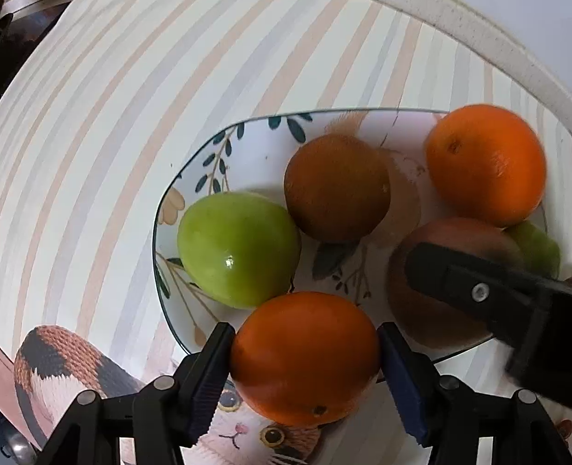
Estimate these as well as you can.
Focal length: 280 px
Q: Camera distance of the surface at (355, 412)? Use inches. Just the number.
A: 6.1
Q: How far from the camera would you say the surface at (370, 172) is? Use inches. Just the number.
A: 4.7
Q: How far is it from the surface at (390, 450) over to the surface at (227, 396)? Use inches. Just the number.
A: 4.9
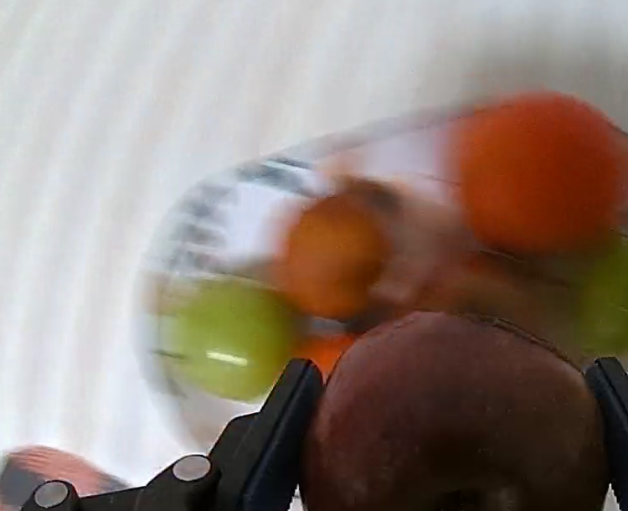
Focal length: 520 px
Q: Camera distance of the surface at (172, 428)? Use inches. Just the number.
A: 10.6
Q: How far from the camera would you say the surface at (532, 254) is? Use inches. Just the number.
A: 8.3
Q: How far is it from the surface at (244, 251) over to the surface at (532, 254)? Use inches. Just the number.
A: 5.7
